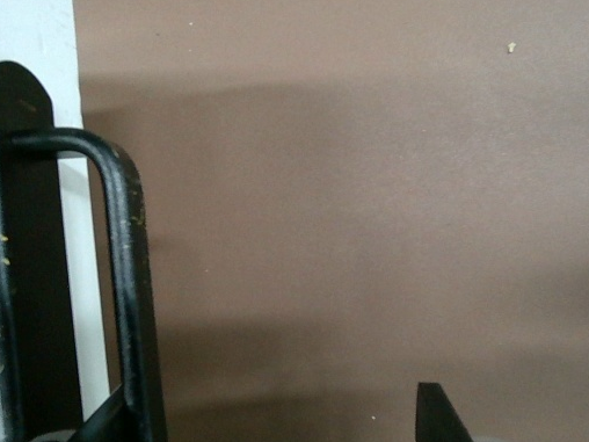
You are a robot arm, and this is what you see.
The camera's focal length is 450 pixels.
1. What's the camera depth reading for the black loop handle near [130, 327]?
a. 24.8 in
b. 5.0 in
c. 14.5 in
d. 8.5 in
b
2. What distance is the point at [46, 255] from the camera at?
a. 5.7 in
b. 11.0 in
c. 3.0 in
a
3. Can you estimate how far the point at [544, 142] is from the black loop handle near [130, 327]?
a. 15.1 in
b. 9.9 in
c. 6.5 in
b
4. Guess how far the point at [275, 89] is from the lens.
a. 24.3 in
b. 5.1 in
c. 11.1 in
c
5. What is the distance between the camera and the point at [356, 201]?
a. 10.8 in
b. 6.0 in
a
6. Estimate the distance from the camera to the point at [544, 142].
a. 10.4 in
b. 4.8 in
a
